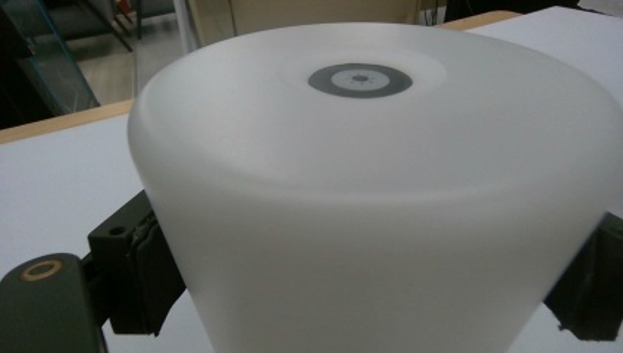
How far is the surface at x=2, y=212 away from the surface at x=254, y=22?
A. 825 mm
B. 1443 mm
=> B
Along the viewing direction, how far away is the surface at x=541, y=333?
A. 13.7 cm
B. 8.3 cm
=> A
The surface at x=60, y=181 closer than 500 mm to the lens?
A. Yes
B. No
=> A
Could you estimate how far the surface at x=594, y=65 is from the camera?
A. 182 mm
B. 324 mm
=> B
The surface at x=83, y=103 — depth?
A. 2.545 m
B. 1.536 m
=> B
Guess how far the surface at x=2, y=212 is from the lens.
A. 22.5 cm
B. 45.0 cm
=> A
